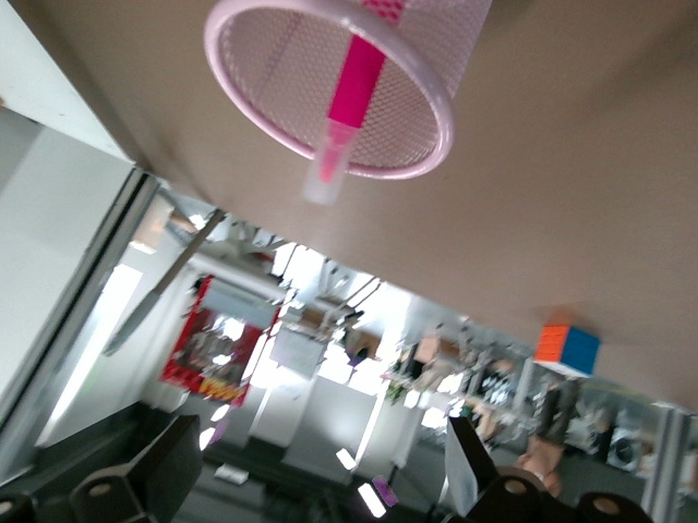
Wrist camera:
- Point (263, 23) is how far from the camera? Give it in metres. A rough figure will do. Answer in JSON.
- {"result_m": 0.14}
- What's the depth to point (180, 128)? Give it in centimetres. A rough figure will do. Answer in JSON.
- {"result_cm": 51}
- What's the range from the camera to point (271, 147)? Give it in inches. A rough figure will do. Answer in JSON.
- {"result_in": 18}
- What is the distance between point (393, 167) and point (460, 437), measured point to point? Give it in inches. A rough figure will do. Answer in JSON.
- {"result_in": 4}
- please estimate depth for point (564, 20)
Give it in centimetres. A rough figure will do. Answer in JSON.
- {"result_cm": 19}
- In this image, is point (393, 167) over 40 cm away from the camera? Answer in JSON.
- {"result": false}
